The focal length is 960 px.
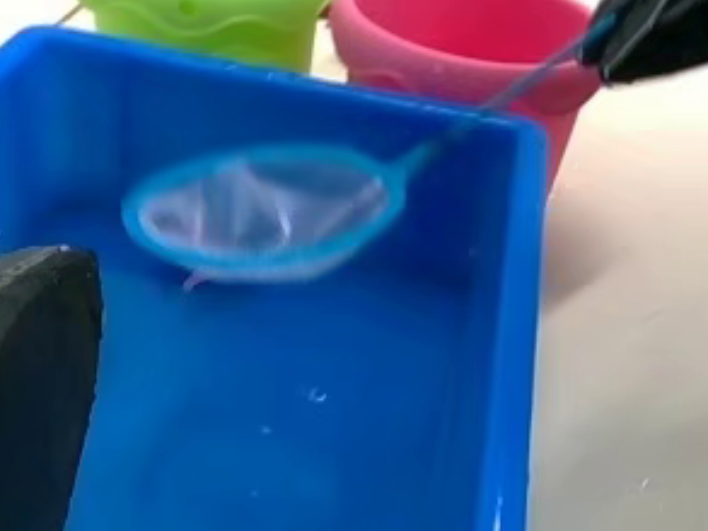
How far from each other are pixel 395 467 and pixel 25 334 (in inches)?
8.39

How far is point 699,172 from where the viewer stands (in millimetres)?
473

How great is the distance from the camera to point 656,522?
283 mm

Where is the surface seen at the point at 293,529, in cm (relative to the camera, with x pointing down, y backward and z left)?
(7.1, -25.0, 1.6)

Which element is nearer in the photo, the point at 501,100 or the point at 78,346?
the point at 78,346

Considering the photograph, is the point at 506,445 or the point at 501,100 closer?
the point at 506,445

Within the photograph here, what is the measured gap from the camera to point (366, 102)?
0.32m

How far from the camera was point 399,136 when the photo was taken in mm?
319

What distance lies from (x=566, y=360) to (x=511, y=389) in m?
0.13

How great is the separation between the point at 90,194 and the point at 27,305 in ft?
0.97

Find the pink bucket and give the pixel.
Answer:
(465,37)

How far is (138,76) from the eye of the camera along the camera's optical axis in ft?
1.11

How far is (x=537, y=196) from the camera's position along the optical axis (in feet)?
0.91

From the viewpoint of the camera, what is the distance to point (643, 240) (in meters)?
0.40

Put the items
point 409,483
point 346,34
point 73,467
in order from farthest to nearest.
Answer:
point 346,34, point 409,483, point 73,467

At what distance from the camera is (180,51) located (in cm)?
34.0

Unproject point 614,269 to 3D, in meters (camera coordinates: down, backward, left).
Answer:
(0.002, -0.380, -0.104)

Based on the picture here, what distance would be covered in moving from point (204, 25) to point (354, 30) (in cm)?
5.8
